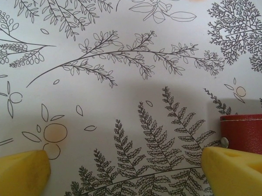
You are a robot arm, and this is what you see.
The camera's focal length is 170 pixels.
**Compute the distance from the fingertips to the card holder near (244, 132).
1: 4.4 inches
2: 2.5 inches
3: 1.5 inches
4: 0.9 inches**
2

